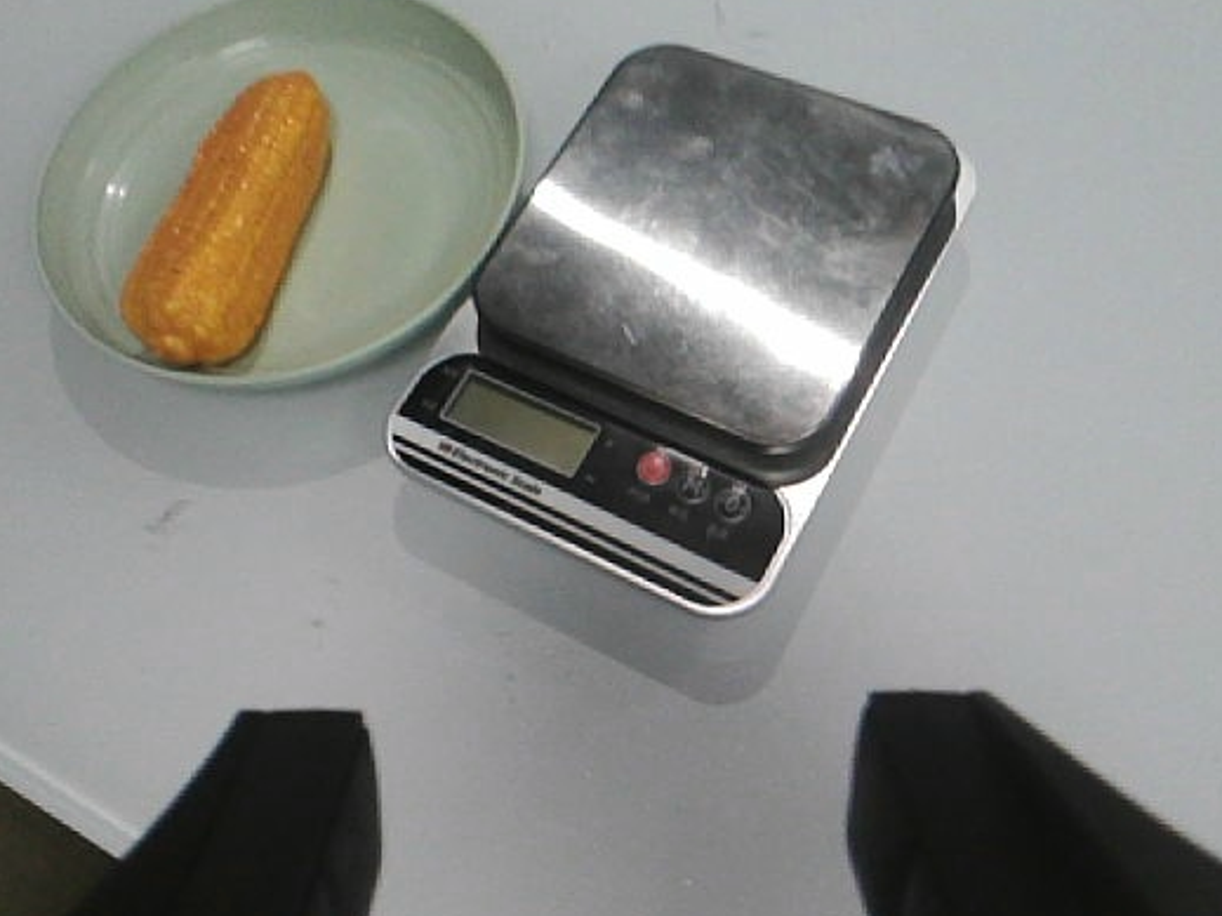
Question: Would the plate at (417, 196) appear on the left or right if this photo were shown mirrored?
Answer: right

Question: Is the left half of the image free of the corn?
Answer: no

